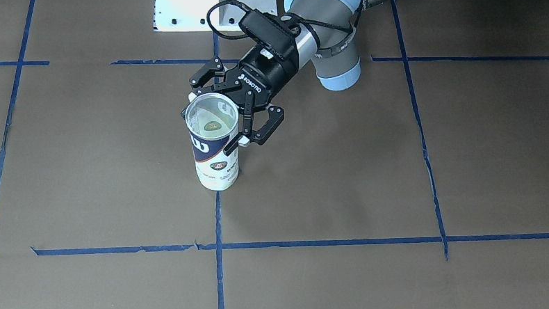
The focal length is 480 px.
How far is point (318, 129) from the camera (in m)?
0.936
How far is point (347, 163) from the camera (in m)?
0.914
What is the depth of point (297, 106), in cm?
96.0
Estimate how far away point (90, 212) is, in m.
0.849
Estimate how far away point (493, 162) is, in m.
0.925
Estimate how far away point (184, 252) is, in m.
0.826
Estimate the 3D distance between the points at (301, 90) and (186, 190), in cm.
31.2
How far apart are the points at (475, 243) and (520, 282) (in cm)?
9.6
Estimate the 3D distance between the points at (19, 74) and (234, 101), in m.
0.516
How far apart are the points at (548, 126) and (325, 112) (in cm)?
45.1
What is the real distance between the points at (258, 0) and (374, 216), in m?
0.540
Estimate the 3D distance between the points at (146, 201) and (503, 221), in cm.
65.0
